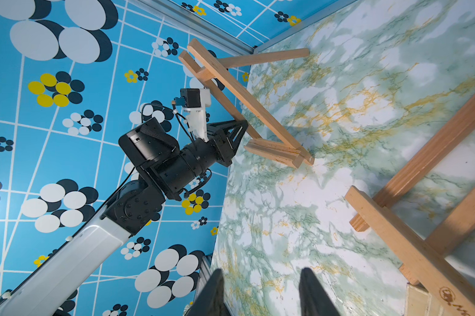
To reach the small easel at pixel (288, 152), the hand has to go right.
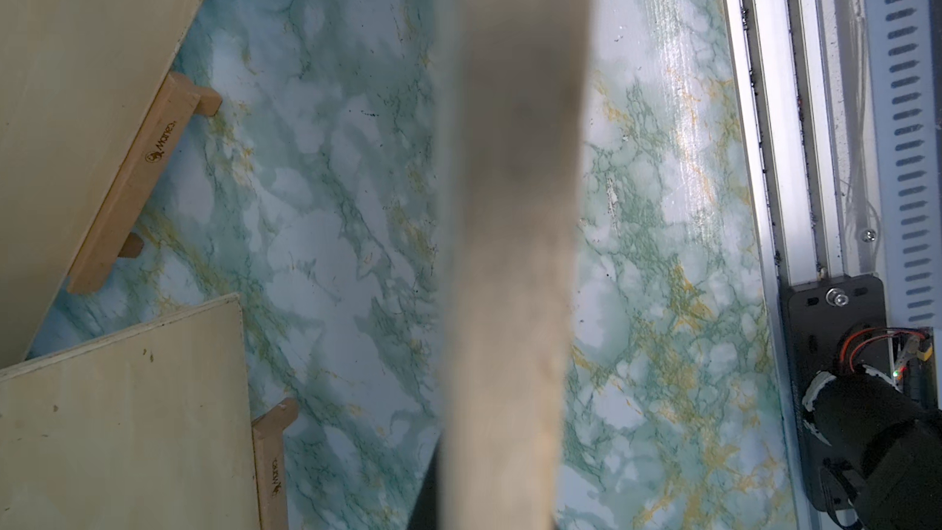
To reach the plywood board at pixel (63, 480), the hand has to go left.
